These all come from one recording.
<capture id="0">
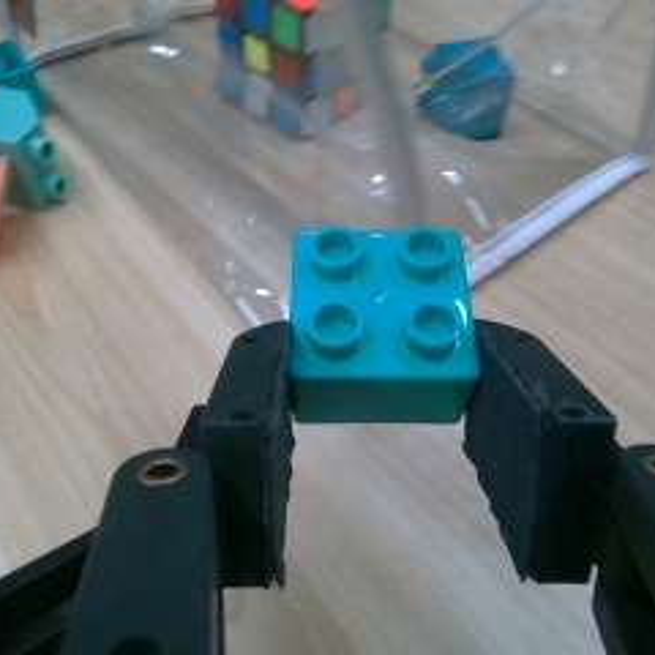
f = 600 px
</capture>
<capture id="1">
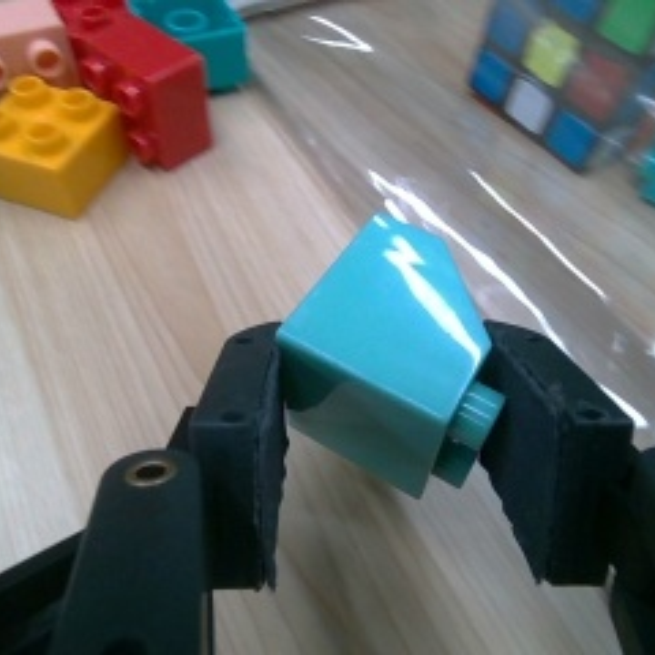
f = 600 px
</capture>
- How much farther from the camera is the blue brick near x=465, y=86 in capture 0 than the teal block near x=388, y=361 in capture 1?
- 19.7 centimetres.
